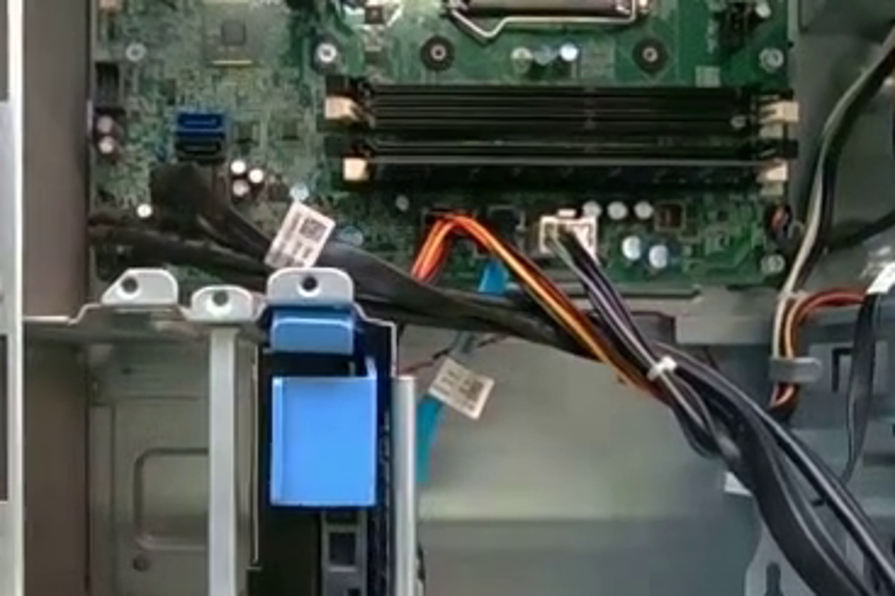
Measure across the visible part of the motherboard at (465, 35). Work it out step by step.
Real size ≈ 24.4 cm
Edge pixels: (96, 35), (789, 35)
Size in the image = 789 - 96 = 693 px
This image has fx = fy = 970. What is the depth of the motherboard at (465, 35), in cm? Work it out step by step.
Depth = focal length · real size / size in the image = 970 · 24.4 / 693 = 34.2 cm
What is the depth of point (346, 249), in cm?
26.7
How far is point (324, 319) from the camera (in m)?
0.190
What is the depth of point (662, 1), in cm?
33.7
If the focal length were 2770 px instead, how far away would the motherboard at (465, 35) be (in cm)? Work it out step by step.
Depth = focal length · real size / size in the image = 2770 · 24.4 / 693 = 97.5 cm
